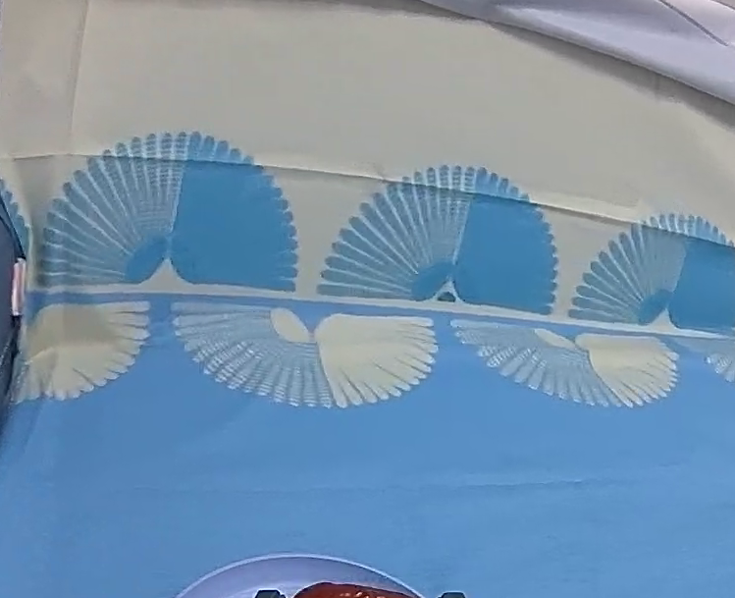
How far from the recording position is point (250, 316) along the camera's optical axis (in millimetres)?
770

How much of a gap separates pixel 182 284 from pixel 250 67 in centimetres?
23.6

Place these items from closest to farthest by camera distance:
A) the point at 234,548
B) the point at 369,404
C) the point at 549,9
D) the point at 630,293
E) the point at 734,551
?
the point at 234,548
the point at 734,551
the point at 369,404
the point at 549,9
the point at 630,293

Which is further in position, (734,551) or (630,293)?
(630,293)

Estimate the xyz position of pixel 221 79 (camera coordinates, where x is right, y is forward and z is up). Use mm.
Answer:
(-146, 711, 227)

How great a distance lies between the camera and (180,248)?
740 millimetres

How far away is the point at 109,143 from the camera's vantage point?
69.7cm

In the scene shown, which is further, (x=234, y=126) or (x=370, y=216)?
(x=370, y=216)

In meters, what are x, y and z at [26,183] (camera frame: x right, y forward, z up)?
(-0.343, 0.681, 0.129)

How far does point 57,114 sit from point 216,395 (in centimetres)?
33.0

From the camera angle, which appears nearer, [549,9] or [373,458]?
[373,458]

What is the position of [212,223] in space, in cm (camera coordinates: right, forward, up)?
(-15.9, 74.3, 8.1)

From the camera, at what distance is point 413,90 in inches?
29.90

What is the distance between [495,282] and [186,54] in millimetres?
425

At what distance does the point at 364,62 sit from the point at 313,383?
0.34 metres

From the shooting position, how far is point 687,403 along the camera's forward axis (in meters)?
0.76

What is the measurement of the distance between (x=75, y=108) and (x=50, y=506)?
397mm

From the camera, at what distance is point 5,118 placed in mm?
670

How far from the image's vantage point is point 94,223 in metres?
0.70

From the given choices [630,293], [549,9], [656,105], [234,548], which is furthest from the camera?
[630,293]

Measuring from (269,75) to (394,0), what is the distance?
0.500ft

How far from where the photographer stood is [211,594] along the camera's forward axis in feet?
1.44

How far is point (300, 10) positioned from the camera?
0.71 m
